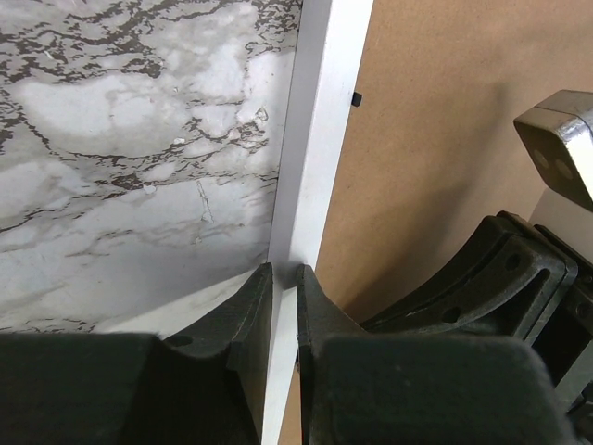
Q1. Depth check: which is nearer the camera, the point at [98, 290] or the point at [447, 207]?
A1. The point at [98, 290].

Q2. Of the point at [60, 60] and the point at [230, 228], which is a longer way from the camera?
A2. The point at [230, 228].

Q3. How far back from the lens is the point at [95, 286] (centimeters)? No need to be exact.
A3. Approximately 12 cm.

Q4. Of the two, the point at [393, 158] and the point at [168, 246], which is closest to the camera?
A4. The point at [168, 246].

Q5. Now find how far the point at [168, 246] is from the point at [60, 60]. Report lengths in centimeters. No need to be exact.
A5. Approximately 6 cm.

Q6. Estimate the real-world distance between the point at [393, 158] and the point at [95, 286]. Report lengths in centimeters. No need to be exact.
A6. Approximately 12 cm.

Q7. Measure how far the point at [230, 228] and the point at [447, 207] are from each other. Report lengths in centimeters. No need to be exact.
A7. Approximately 12 cm.

